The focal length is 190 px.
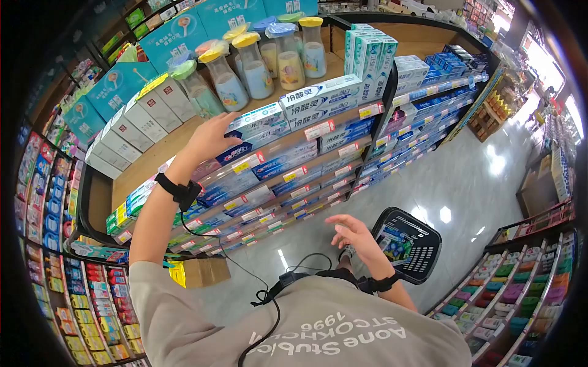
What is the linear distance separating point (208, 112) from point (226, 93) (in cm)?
8.4

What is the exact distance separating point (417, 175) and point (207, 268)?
6.771ft

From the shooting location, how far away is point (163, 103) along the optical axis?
458 millimetres

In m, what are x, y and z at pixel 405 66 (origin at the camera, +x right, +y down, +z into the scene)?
(0.337, -0.389, 0.446)

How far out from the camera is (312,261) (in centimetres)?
140.9

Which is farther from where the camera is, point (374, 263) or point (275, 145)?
point (275, 145)

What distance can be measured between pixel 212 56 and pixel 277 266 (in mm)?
1649

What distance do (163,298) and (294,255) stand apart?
1356 millimetres

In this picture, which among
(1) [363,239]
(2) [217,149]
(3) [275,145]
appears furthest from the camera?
(3) [275,145]

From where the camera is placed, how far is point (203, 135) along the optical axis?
34.4cm

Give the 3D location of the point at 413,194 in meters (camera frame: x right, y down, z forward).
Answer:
(1.089, 0.072, 1.609)

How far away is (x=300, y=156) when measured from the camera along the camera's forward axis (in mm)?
649

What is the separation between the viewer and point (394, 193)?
1615mm

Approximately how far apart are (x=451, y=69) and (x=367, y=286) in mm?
934

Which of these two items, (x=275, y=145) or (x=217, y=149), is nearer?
(x=217, y=149)

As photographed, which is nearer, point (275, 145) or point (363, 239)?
point (363, 239)

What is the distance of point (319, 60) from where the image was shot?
519mm

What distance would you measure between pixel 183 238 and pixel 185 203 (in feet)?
1.93

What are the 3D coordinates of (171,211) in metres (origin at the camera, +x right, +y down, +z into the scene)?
(-0.255, 0.047, 0.302)

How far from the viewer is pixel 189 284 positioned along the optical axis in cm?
101.6

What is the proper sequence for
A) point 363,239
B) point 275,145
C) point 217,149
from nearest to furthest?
point 217,149
point 363,239
point 275,145

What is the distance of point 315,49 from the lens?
49.6 cm

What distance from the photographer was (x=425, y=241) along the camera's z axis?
111.3 cm
